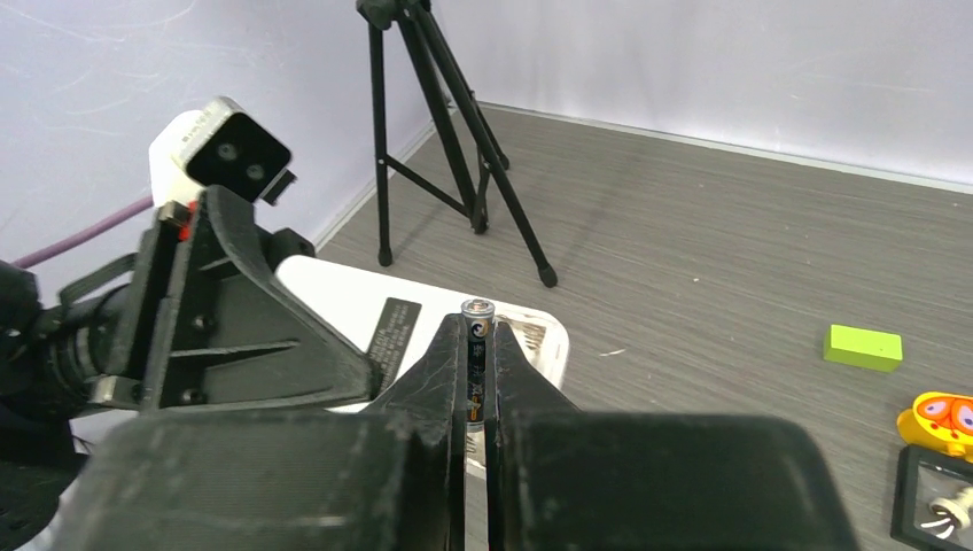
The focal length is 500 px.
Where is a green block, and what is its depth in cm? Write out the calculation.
Position in the image: (863, 347)
Opposite edges: (860, 367), (867, 330)
Apparent size = √((867 - 860)² + (367 - 330)²) = 38 px
Real size ≈ 3.3 cm
Depth = focal length × real size / apparent size = 500 × 3.3 / 38 = 43.4 cm
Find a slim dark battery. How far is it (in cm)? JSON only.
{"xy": [476, 312], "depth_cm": 13.7}
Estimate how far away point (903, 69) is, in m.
0.49
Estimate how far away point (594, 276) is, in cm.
55.7
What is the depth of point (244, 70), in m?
0.61
